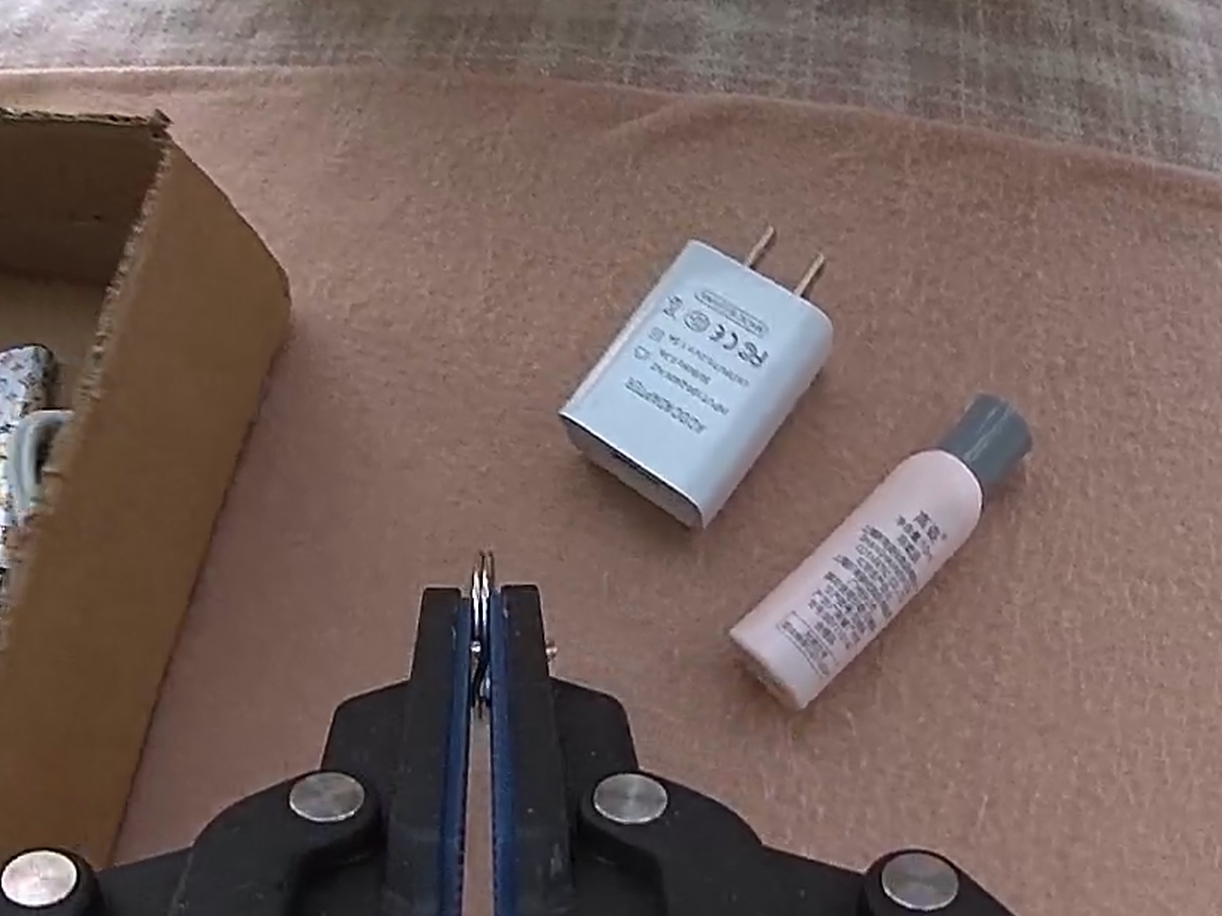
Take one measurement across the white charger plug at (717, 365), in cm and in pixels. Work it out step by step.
Physical size: about 3.6 cm
Endpoints: (638, 308), (786, 416)
Size in pixels = sqrt((786 - 638)^2 + (416 - 308)^2) = 183 px
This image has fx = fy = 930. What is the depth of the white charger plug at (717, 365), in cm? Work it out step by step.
Distance from the camera = focal length * physical size / size in pixels = 930 * 3.6 / 183 = 18.3 cm
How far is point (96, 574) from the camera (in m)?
0.16
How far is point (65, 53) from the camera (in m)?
0.32
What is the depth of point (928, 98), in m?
0.21
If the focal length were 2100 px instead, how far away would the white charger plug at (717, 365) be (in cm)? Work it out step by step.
Distance from the camera = focal length * physical size / size in pixels = 2100 * 3.6 / 183 = 41.3 cm
